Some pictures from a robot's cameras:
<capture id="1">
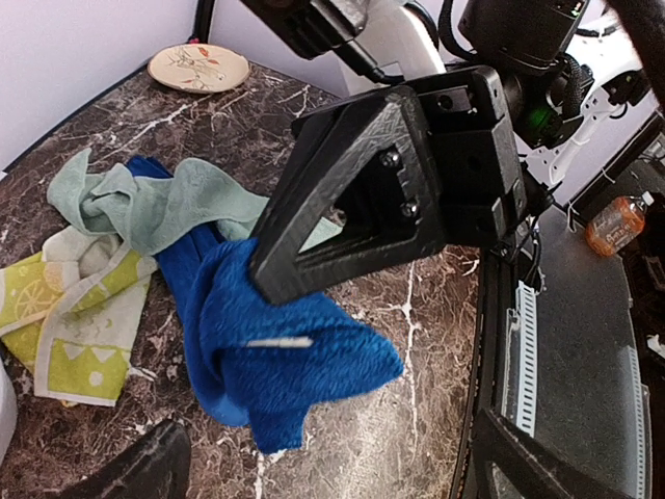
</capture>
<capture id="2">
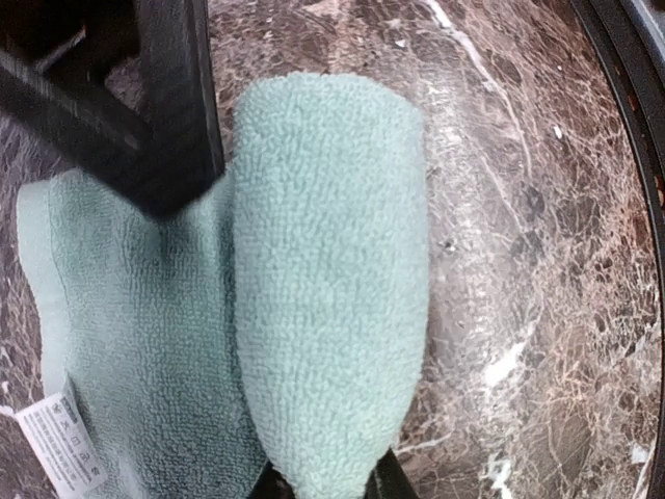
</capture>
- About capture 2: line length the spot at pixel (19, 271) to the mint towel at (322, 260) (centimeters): 15
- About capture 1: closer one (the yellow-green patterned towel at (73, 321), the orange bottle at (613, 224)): yellow-green patterned towel
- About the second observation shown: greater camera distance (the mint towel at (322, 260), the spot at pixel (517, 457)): spot at pixel (517, 457)
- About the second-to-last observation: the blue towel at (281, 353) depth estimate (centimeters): 11
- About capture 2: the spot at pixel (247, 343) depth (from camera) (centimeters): 7
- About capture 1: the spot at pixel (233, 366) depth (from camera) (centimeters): 11
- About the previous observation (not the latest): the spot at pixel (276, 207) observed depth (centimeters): 12
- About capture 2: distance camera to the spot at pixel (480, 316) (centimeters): 11
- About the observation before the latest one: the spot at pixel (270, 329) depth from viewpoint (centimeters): 10
